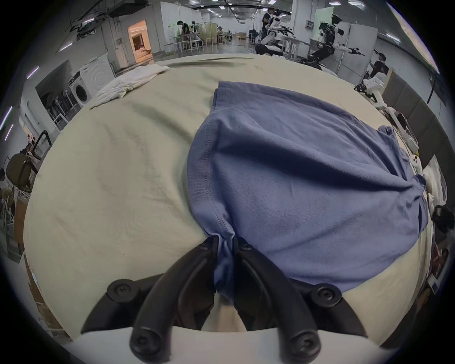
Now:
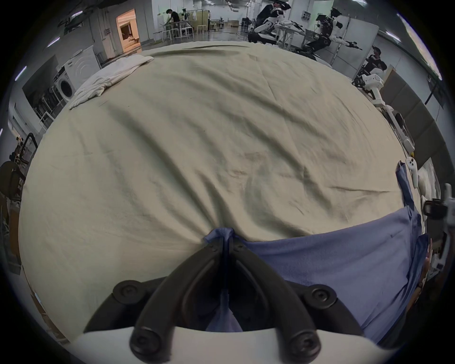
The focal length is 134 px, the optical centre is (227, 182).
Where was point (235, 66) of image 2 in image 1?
[244, 76]
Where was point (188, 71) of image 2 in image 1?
[200, 79]
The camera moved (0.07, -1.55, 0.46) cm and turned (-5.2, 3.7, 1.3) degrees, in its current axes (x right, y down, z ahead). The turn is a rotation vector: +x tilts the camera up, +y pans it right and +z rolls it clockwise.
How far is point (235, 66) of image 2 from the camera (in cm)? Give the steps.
Same point in image 1: (244, 76)
Lens distortion: too large to triangulate
Estimated depth ≈ 20.7 cm
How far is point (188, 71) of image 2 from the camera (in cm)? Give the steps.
Same point in image 1: (200, 79)
Lens distortion: too large to triangulate
Estimated depth ≈ 19.1 cm
